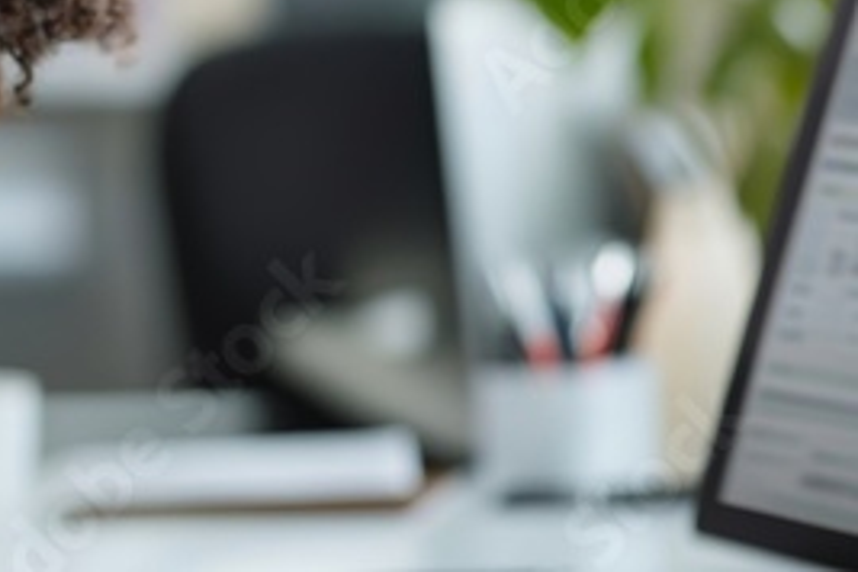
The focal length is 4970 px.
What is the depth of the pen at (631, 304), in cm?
277.1
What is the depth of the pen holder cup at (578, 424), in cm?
274.6
